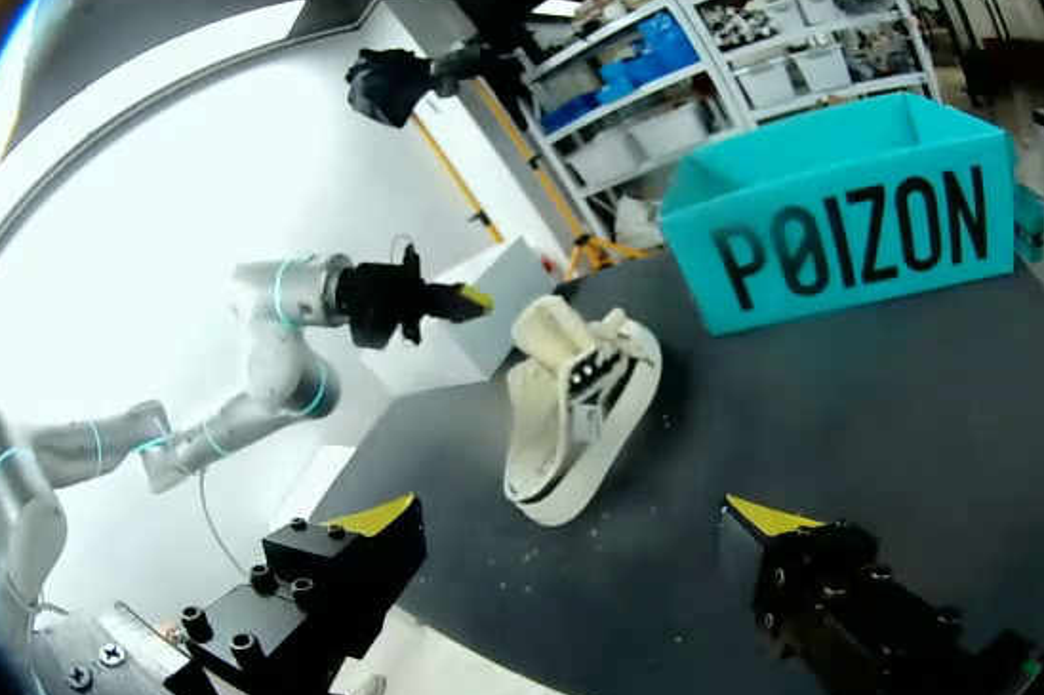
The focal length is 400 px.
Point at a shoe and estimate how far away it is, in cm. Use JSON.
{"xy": [572, 398], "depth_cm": 36.7}
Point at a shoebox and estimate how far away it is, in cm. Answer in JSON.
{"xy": [848, 227], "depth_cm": 29.7}
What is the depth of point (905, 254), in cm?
28.2
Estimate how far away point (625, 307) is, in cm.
62.0
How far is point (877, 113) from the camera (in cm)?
37.5
